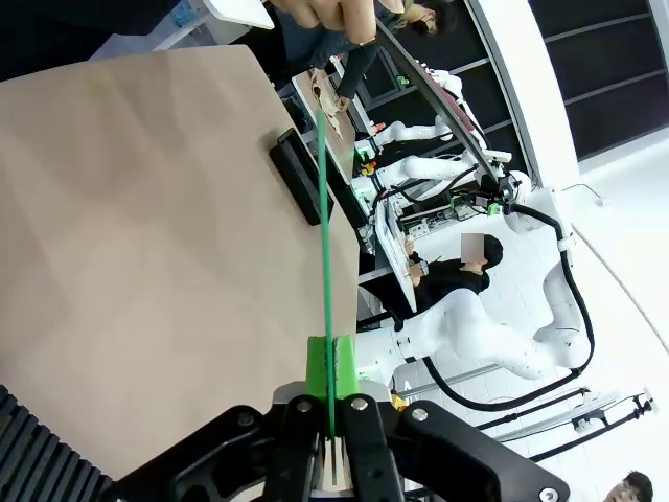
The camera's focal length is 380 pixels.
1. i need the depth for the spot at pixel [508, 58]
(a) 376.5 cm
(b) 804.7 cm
(a) 376.5 cm
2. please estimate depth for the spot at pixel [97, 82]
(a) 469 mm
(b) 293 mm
(b) 293 mm
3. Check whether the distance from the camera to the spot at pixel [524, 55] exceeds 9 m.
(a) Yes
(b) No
(b) No
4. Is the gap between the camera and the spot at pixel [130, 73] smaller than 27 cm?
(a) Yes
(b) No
(b) No
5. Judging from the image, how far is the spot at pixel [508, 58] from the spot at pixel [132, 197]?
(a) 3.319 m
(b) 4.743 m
(b) 4.743 m
